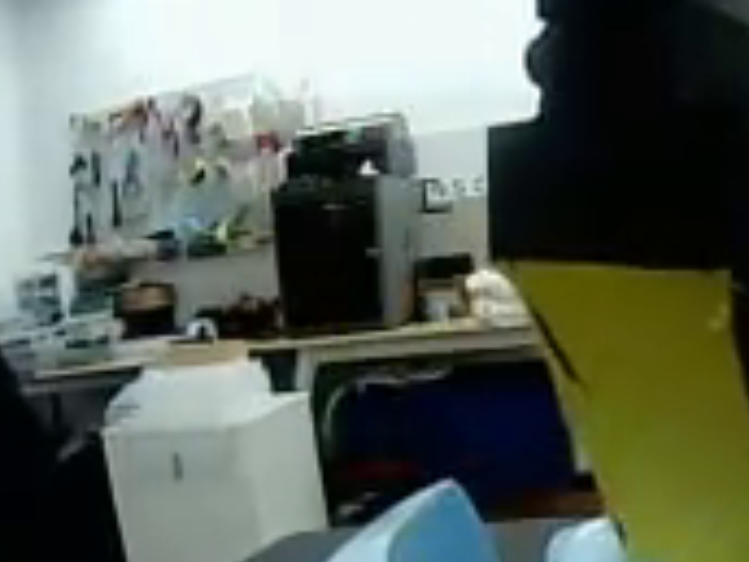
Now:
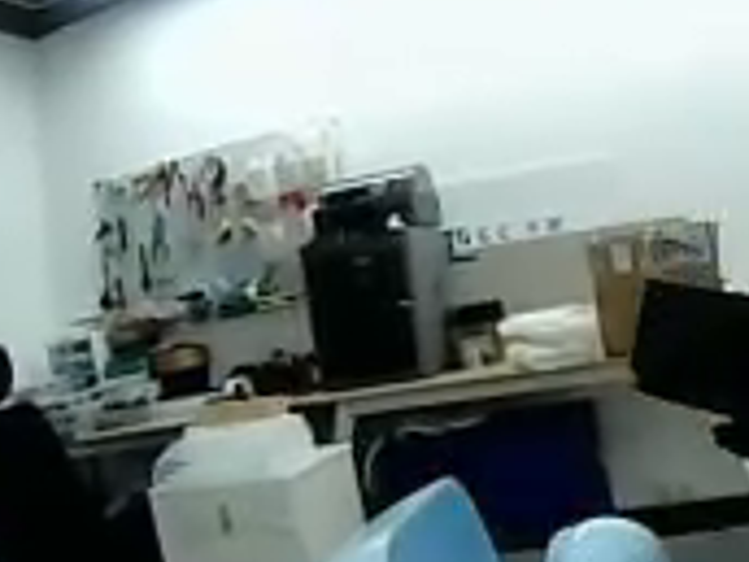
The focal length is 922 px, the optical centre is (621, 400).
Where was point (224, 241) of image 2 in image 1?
[197, 181]
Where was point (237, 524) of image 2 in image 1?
[188, 471]
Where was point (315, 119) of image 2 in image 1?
[292, 65]
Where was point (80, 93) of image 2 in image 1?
[61, 26]
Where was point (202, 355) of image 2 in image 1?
[168, 295]
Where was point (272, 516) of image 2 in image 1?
[222, 462]
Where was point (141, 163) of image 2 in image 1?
[118, 98]
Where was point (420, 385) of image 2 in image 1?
[384, 336]
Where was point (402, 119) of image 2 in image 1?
[380, 66]
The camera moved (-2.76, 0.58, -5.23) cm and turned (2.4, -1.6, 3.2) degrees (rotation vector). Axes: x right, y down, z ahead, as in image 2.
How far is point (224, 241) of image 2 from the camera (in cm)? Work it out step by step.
Match in image 1: (197, 181)
Lens distortion: too large to triangulate
Depth ≈ 328.1 cm
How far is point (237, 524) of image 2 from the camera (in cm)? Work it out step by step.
Match in image 1: (188, 471)
Lens distortion: too large to triangulate
Depth ≈ 213.6 cm
